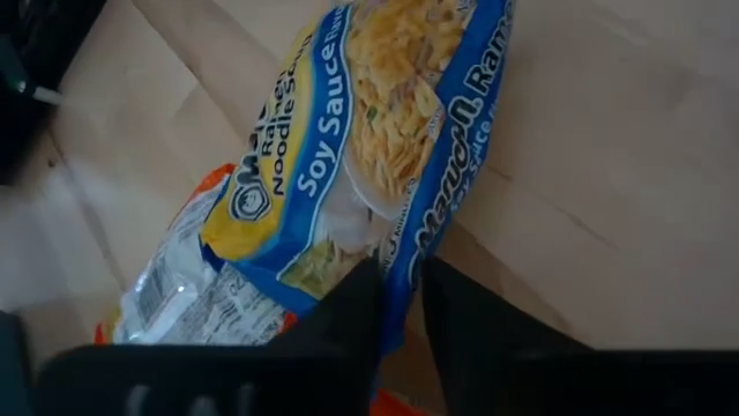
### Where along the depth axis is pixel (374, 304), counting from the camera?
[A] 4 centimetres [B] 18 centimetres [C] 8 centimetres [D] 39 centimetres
C

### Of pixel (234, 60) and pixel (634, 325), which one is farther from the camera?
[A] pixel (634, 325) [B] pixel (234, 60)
B

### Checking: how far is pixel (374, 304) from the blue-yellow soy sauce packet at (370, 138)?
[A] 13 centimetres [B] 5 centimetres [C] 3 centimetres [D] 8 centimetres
B

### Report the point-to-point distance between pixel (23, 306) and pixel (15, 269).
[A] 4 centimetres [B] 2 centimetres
A

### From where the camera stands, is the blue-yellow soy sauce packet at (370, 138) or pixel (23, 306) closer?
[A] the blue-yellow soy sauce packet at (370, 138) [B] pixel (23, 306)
A

